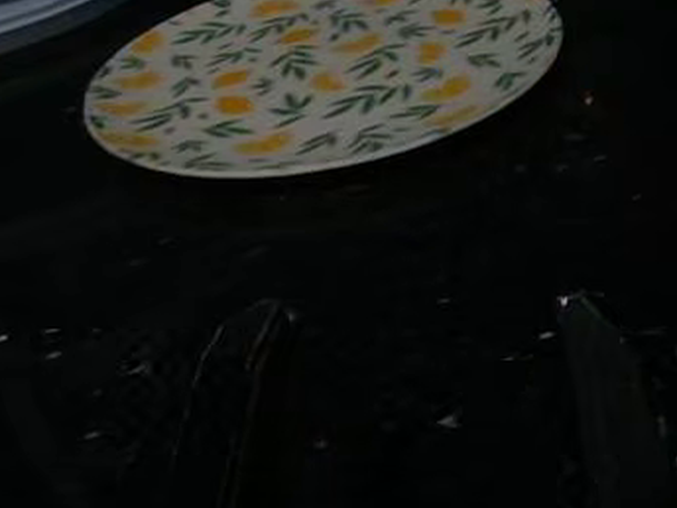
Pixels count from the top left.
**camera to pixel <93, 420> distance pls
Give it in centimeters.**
20.1 centimeters, roughly.

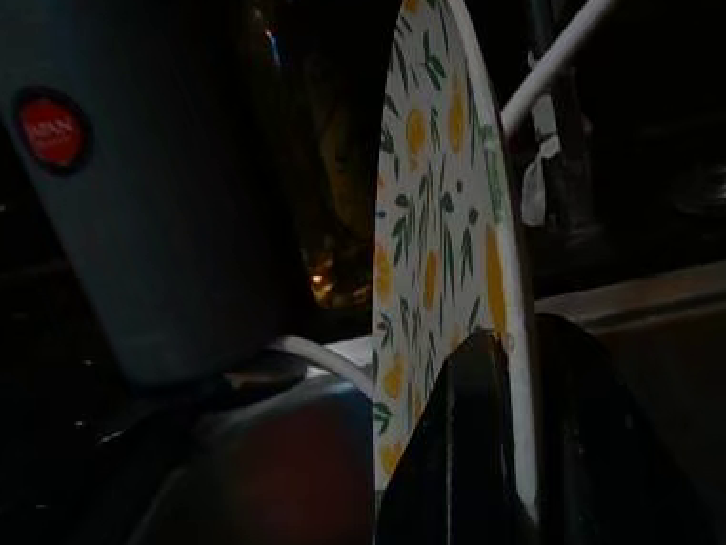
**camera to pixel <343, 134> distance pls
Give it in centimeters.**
48.2 centimeters, roughly.

